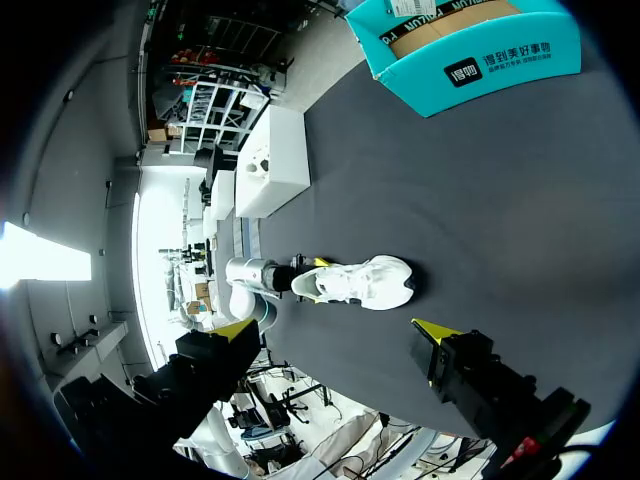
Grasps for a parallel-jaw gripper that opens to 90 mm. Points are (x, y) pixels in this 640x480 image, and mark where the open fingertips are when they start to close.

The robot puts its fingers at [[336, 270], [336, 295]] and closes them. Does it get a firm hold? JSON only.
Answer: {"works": false, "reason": "too_narrow"}

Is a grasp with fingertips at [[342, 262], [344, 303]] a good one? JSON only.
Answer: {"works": true}

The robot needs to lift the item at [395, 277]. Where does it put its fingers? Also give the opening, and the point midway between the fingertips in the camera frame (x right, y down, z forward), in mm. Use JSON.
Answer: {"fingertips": [[335, 263], [337, 301]], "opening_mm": 82, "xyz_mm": [2, 78, 436]}

